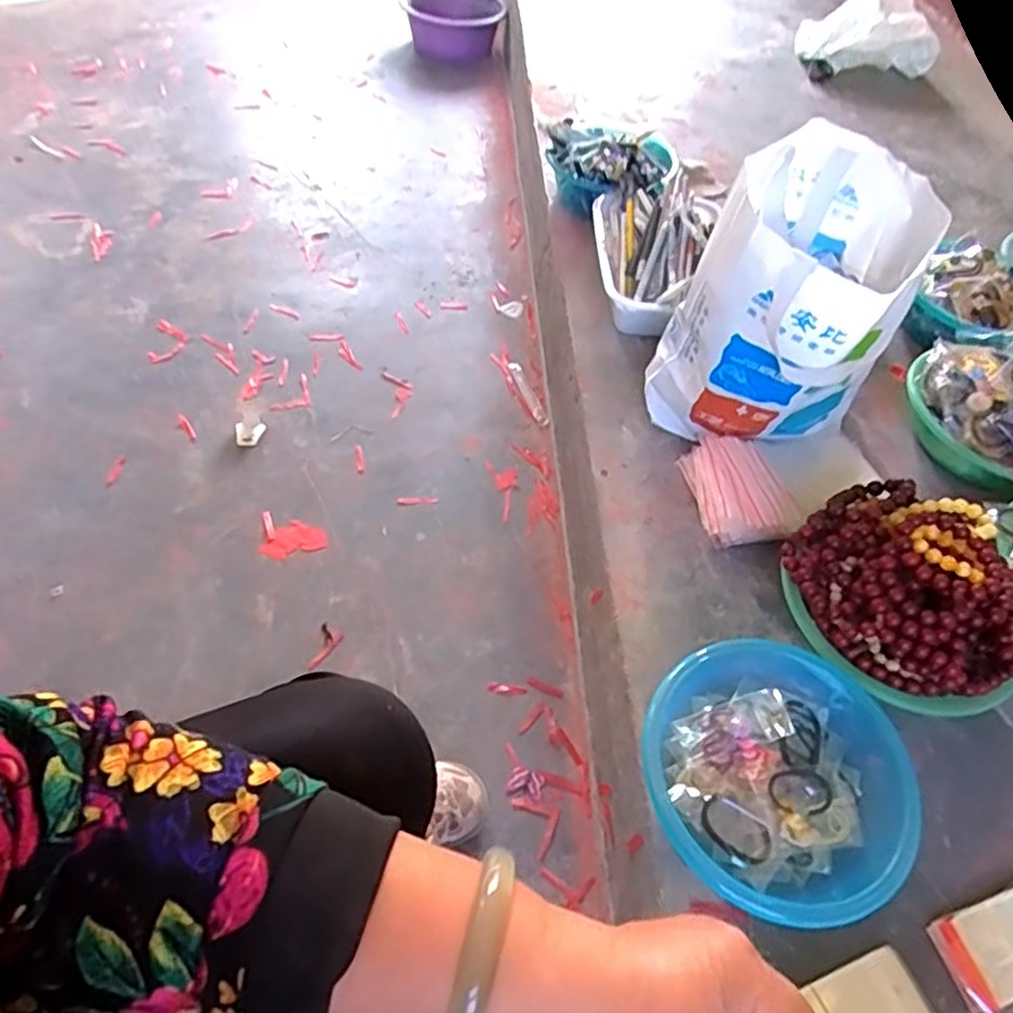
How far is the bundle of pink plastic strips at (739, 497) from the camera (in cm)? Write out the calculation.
Edges: (715, 435), (759, 542)
Physical size ≈ 13.5 cm
Apparent size = √((759 − 715)² + (542 − 435)²) = 116 px
Focal length ≈ 690 px
Distance from the camera = focal length × physical size / apparent size = 690 × 13.5 / 116 = 80.3 cm
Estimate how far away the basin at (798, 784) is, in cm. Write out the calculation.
Edges: (781, 643), (781, 927)
Physical size ≈ 25.3 cm
Apparent size = 927 − 643 = 284 px
Distance from the camera = focal length × physical size / apparent size = 690 × 25.3 / 284 = 61.5 cm
